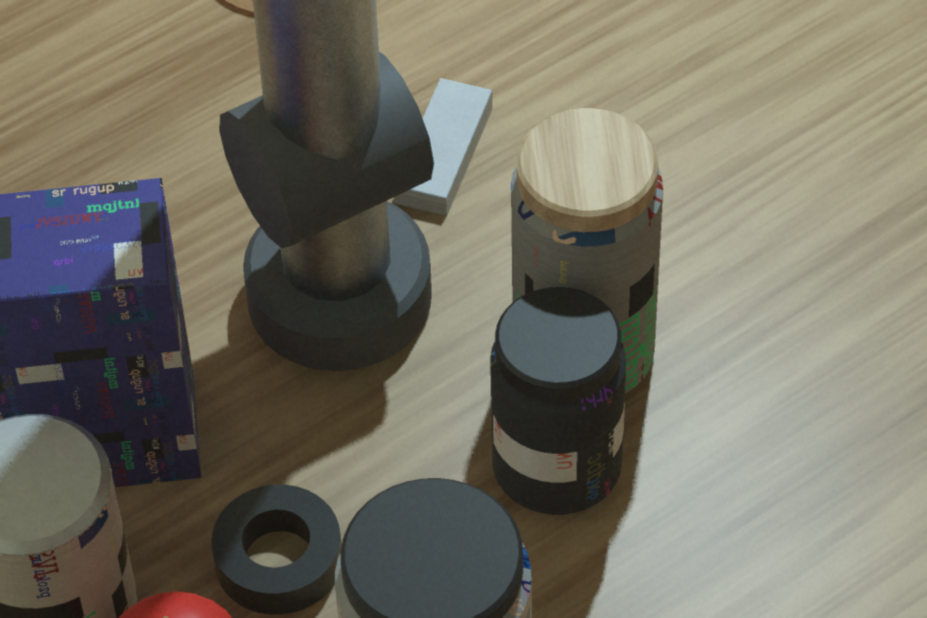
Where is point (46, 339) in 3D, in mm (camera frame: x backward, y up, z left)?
(-1288, -14, 186)

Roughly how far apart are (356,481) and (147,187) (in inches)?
7.33

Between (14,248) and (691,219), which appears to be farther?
(691,219)

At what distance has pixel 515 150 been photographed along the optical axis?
59.48 inches

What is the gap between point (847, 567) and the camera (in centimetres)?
135.1

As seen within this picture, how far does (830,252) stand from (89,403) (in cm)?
39.0

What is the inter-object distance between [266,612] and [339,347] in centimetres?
14.2

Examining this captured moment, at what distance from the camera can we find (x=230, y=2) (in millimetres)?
1574

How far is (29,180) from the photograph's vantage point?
4.939 ft

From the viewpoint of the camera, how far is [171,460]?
1.37 metres

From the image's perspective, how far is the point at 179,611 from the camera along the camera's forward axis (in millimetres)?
1274

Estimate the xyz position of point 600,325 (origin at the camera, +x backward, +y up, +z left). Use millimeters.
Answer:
(-1306, -8, -62)

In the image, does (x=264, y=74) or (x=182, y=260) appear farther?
(x=182, y=260)

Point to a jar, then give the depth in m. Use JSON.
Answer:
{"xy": [557, 401], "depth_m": 1.296}

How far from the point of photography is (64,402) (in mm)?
1327

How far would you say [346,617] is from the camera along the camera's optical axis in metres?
1.21

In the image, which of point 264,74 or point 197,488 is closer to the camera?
point 264,74

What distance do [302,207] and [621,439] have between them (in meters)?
0.19
